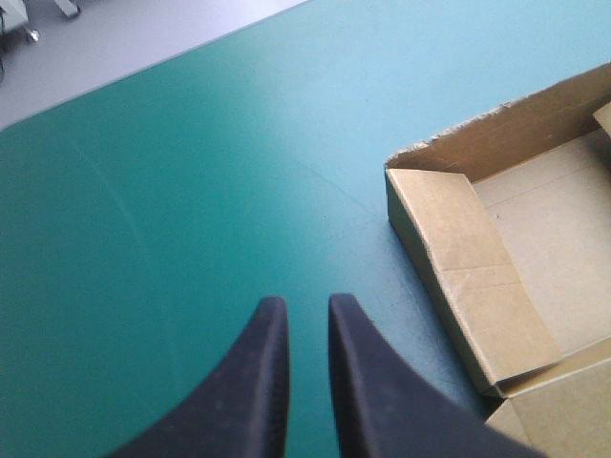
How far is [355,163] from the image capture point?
508mm

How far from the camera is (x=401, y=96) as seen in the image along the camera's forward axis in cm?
52.8

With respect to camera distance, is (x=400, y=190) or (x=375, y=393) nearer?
(x=375, y=393)

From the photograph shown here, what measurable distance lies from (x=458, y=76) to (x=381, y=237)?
0.667 ft

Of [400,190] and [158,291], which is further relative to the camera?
[158,291]

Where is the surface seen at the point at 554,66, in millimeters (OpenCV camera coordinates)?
(265, -147, 501)

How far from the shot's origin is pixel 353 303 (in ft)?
0.351

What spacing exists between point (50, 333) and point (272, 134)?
1.068ft

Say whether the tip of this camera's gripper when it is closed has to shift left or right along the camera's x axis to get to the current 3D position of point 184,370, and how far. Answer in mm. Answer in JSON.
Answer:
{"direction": "left", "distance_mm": 116}

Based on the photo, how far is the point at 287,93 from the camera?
565mm

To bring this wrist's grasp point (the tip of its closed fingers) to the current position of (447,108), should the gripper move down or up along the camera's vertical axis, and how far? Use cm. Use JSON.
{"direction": "up", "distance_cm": 13.6}

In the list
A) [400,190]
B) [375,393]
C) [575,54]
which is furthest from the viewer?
[575,54]

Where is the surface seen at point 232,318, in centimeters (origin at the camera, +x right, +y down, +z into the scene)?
(-6.9, 11.3, 47.3)

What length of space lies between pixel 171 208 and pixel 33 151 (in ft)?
0.745

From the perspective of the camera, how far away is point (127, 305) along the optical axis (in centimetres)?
50.4

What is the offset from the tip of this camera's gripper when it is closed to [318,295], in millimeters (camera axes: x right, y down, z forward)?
(15, 57, 342)

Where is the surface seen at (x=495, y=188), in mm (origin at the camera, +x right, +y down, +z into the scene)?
(186, -16, 457)

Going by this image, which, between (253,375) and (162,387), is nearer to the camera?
(253,375)

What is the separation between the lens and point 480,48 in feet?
1.739

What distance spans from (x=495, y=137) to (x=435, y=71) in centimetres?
16.9

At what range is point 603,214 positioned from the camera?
1.395 ft

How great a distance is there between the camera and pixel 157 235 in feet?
1.736

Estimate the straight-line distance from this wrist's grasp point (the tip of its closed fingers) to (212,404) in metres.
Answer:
0.050

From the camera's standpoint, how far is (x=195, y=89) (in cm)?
60.1

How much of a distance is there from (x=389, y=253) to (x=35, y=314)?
39.1 cm

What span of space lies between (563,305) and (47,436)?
1.633 ft

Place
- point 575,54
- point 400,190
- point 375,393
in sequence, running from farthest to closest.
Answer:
point 575,54 → point 400,190 → point 375,393
